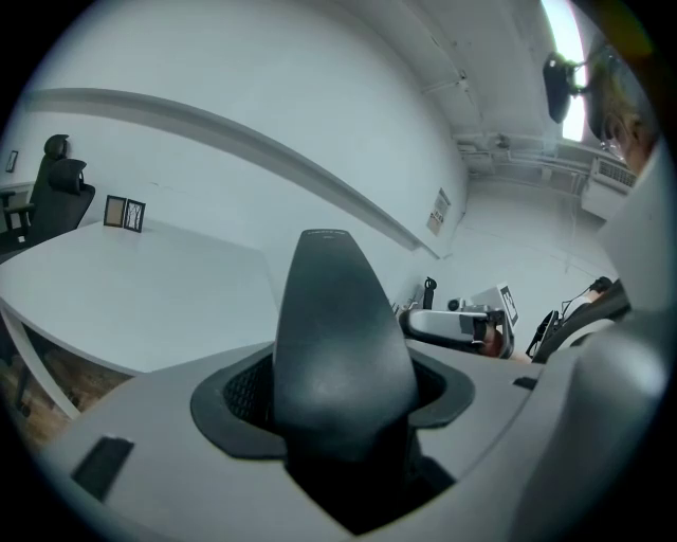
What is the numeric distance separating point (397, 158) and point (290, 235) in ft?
3.614

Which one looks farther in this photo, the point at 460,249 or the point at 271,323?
the point at 460,249

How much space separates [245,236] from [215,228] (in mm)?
211

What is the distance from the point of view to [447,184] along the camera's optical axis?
1635mm

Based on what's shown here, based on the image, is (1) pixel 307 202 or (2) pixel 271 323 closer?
(2) pixel 271 323

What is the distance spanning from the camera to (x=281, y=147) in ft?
2.596

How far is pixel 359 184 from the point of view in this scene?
3.546 feet

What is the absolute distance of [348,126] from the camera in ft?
2.848

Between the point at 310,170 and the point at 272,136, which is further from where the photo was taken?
the point at 310,170

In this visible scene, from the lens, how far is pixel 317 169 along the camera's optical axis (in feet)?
3.199

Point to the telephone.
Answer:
(457, 327)

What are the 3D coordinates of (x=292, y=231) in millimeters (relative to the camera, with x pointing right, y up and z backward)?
(-337, 290, -1146)

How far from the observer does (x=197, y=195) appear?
0.732m

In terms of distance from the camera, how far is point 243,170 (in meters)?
0.816

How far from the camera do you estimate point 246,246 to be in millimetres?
1027

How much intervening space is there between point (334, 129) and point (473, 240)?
2301mm

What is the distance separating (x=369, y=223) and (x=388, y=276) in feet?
2.389

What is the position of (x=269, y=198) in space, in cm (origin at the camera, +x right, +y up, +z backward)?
(-45.9, 48.1, -97.0)

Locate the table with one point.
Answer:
(127, 296)
